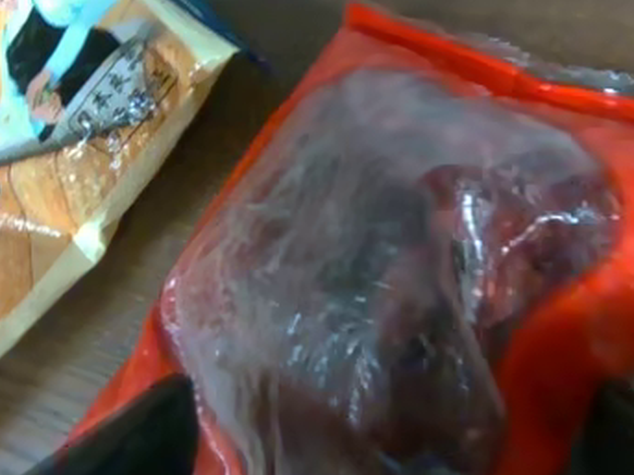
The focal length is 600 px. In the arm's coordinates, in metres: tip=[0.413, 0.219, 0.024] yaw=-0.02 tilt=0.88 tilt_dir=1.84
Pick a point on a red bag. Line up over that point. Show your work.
Red bag: at (514, 254)
Going straight down, the gripper lands at: (387, 406)
Gap right in the image ≈ 0.023 m
Gap up in the image ≈ 0.021 m
Image right, in the arm's axes = (cos(yaw), sin(yaw)) = (cos(-0.02), sin(-0.02)) = (1.000, -0.020)
Image up, in the arm's axes = (-sin(yaw), cos(yaw)) = (0.020, 1.000)
Move = gap right × image right + gap up × image up = 0.023 × (1.000, -0.020) + 0.021 × (0.020, 1.000) = (0.023, 0.021) m
Target = tip + move = (0.413, 0.219) + (0.023, 0.021) = (0.436, 0.240) m
Distance to move = √(0.023² + 0.021²) = 0.031 m
Lined up to begin with (within 0.02 m)? 0.031 ≥ 0.02, so no
